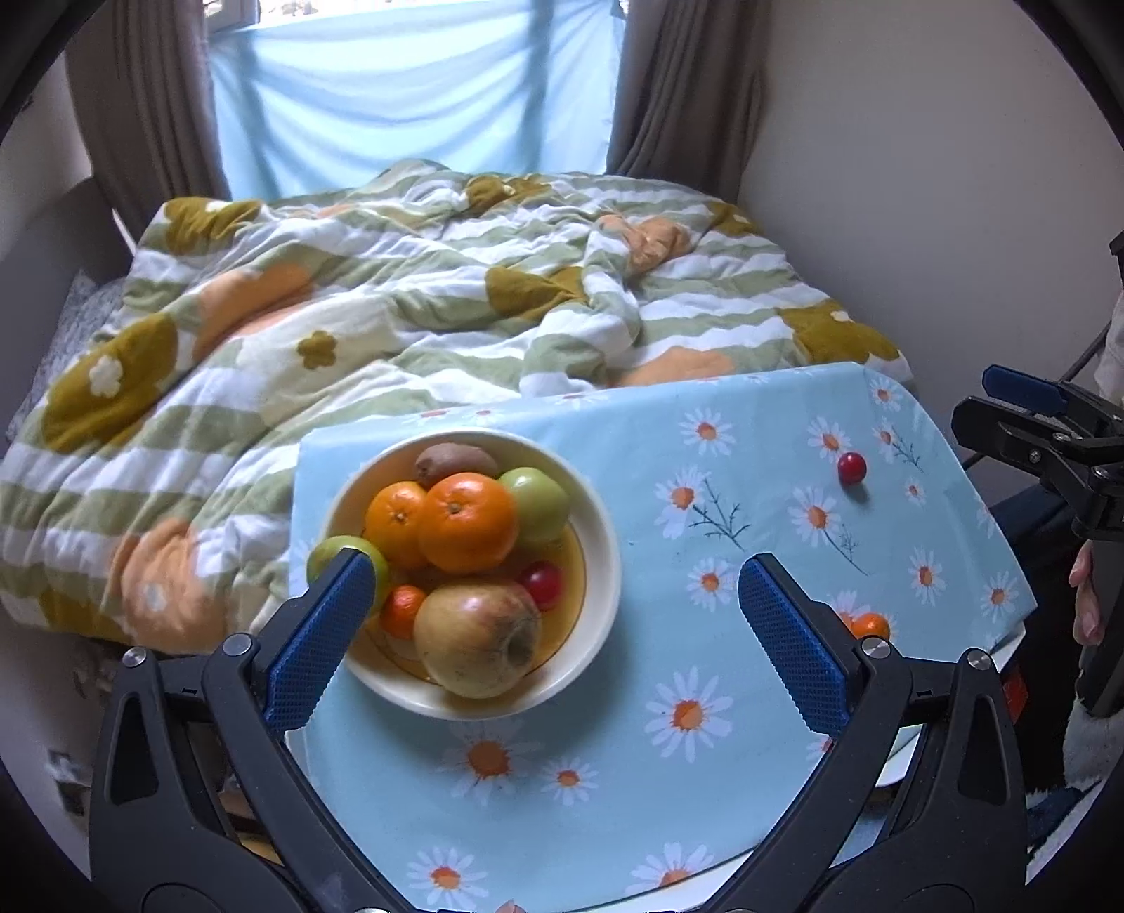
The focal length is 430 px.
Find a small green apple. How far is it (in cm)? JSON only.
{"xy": [540, 498], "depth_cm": 26.7}
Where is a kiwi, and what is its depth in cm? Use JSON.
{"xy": [439, 461], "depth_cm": 26.5}
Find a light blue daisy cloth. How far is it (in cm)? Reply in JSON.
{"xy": [669, 759], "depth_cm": 21.6}
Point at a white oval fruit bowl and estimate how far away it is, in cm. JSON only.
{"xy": [591, 524], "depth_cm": 28.9}
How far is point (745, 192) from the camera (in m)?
1.21
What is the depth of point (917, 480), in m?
0.37
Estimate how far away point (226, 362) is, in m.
0.53
